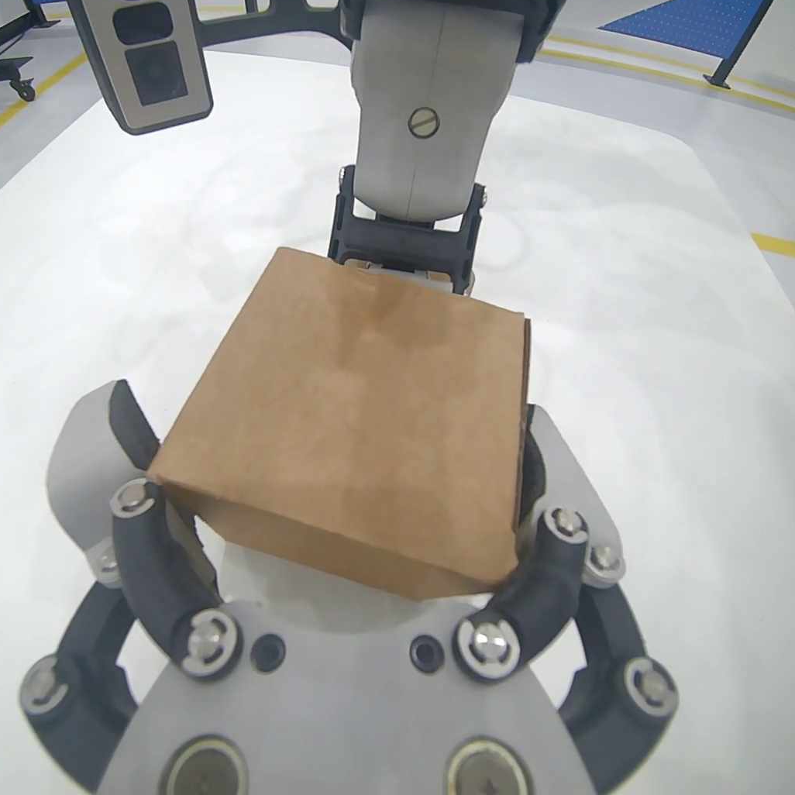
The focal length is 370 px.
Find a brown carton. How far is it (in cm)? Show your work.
Location: (359, 427)
Endpoints: (202, 375), (518, 472)
Size in pixels = √((518 - 202)² + (472 - 375)²) = 331 px
Actual size ≈ 8.1 cm
Distance = focal length · actual size / size in pixels = 370 · 8.1 / 331 = 9.1 cm
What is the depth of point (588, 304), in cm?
23.1
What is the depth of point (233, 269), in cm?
22.2
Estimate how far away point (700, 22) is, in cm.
178.9
